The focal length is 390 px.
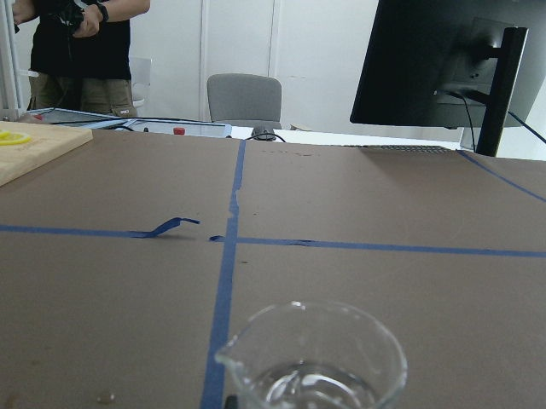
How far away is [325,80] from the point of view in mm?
2538

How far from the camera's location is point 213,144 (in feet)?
2.154

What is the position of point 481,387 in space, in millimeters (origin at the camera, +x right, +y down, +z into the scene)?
(107, 95, 202)

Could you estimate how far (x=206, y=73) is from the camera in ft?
8.100

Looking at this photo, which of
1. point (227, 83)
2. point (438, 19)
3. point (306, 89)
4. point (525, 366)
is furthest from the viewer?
point (306, 89)

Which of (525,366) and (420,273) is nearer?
(525,366)

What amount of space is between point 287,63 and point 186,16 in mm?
660

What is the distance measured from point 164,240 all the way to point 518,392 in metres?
0.256

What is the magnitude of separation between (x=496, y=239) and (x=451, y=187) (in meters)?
0.165

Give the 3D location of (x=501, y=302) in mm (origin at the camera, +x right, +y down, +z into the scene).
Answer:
(161, 70, 279)

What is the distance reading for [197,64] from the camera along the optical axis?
2.447 m

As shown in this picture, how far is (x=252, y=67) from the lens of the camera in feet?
8.118

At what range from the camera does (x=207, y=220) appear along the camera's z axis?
36.8 centimetres

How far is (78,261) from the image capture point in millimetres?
283

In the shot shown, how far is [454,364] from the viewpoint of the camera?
0.217 m

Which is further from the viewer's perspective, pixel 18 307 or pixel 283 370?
pixel 18 307

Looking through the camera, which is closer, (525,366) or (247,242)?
(525,366)

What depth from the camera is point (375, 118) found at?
774mm

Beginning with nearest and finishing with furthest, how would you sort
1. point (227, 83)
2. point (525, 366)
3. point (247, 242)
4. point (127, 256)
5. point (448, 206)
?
1. point (525, 366)
2. point (127, 256)
3. point (247, 242)
4. point (448, 206)
5. point (227, 83)

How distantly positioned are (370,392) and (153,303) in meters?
0.136

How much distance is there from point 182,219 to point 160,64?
2334 mm

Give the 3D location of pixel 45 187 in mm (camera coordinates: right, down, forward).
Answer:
(-238, -17, 410)

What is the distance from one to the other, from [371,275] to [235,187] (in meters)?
0.214
